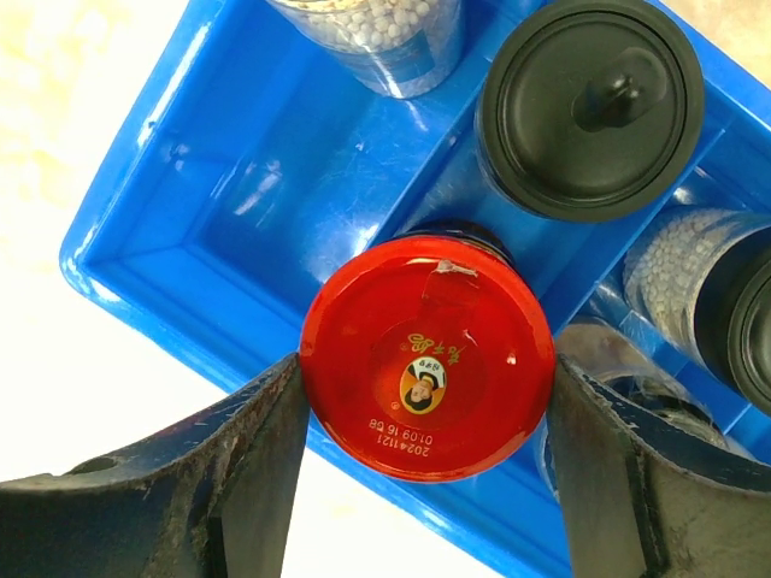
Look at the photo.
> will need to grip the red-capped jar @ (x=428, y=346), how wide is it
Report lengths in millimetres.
63 mm
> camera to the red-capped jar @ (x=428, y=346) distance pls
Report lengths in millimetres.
132 mm
